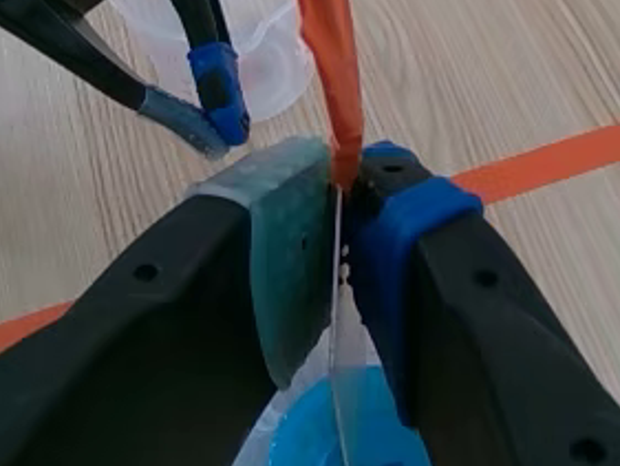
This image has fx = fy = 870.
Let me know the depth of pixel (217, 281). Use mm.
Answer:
The depth is 94 mm.
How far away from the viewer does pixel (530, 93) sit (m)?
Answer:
0.429 m, roughly.
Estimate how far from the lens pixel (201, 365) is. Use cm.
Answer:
I'd estimate 9.5 cm.
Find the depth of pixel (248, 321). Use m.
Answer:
Maybe 0.103 m.
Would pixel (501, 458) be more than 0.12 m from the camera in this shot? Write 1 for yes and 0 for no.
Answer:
0
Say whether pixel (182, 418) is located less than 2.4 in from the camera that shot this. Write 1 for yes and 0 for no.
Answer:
0
